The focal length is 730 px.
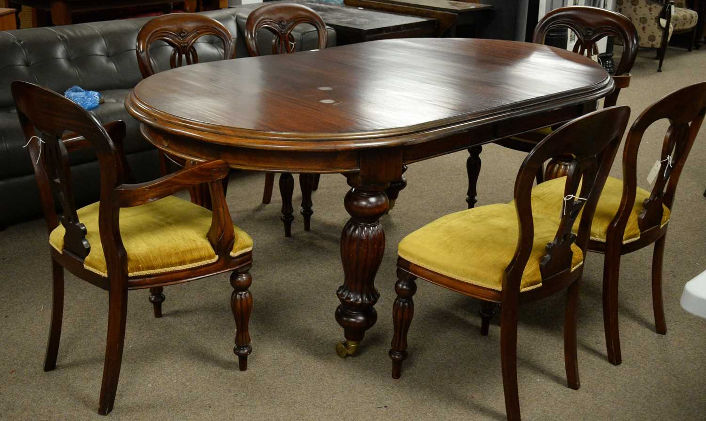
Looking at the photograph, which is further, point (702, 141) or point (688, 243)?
point (702, 141)

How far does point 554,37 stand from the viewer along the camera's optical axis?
5355 mm

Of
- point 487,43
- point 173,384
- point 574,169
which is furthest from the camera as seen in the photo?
point 487,43

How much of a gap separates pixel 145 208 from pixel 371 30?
7.96ft

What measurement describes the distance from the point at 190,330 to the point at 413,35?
2859mm

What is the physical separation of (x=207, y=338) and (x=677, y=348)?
4.83ft

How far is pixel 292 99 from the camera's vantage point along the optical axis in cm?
214

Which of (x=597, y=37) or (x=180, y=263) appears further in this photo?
(x=597, y=37)

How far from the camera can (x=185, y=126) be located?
189cm

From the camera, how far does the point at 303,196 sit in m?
3.06

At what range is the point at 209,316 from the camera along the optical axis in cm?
243

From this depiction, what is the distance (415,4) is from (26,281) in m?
3.26

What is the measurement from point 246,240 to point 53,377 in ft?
2.32

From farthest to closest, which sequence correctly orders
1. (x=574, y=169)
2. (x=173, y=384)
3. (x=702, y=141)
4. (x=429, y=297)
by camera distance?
(x=702, y=141)
(x=429, y=297)
(x=173, y=384)
(x=574, y=169)

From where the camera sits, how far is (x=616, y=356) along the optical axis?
2.19 meters

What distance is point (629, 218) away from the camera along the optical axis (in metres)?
2.14

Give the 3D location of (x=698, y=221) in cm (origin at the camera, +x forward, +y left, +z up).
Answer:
(322, -153, -5)

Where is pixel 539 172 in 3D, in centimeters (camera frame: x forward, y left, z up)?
(315, -81, 16)

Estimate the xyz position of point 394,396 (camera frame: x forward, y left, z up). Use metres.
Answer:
(2.03, -0.11, -0.52)

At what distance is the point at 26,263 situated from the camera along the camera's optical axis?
2777 mm

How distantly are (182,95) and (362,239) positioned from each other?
70cm

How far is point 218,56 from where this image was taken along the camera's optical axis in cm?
393

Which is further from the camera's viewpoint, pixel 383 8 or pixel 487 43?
pixel 383 8
